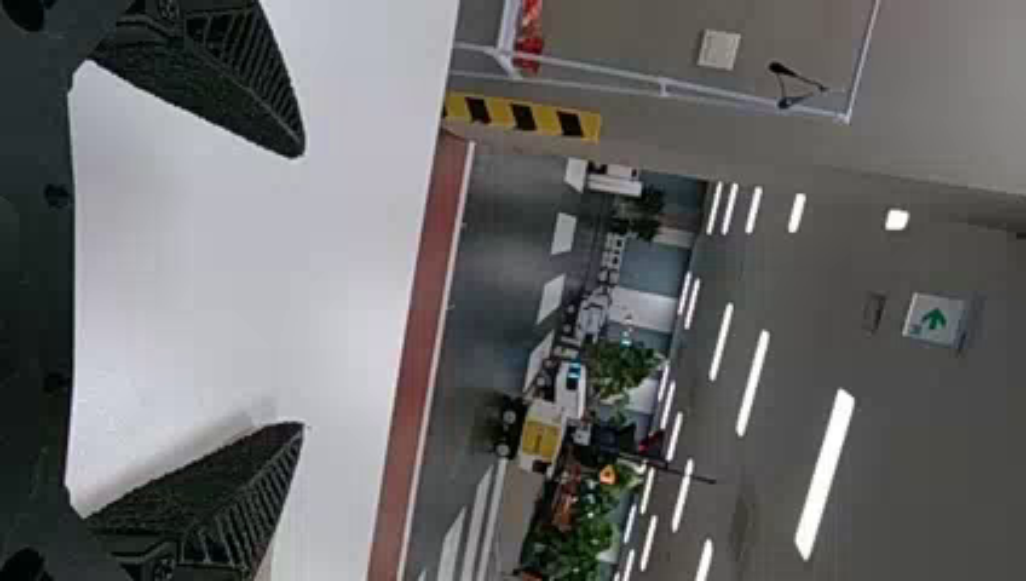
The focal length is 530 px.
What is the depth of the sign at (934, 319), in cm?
258.5
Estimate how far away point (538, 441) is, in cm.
549.7
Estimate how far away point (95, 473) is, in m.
0.251
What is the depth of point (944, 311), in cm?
255.5
